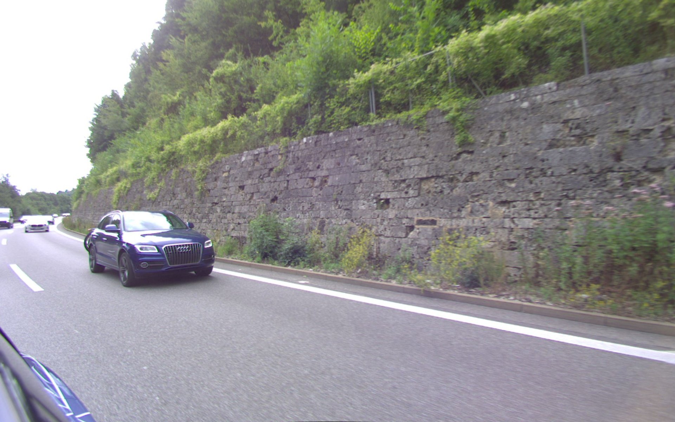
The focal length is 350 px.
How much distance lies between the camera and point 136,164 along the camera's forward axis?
24.9 meters

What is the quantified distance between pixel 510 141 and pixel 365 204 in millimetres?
3547

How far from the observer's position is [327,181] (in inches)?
396

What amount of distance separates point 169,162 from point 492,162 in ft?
58.9

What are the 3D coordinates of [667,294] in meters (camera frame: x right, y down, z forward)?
(4.49, 1.10, 4.69)

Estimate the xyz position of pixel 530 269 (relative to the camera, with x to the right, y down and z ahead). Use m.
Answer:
(3.36, 0.98, 5.94)

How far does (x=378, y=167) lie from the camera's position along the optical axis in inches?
347

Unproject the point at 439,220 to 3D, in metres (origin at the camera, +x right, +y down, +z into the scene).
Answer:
(2.27, 0.22, 7.42)

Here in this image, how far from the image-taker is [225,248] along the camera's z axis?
1165 centimetres

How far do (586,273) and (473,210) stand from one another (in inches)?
90.6

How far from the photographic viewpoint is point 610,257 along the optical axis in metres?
4.97

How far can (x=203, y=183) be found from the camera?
50.5ft

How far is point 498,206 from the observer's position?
6.68m

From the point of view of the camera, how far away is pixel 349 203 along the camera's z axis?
362 inches

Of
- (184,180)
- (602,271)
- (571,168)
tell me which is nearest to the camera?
(602,271)

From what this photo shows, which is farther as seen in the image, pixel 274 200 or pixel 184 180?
pixel 184 180

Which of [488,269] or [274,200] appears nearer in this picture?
[488,269]

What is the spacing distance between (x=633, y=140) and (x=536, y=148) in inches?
54.1

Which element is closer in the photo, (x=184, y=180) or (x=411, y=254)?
(x=411, y=254)

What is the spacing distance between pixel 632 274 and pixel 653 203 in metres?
1.02

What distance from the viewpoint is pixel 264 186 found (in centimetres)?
1203

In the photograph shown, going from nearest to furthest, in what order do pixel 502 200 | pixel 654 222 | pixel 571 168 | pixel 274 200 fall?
1. pixel 654 222
2. pixel 571 168
3. pixel 502 200
4. pixel 274 200

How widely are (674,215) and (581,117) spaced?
206 cm
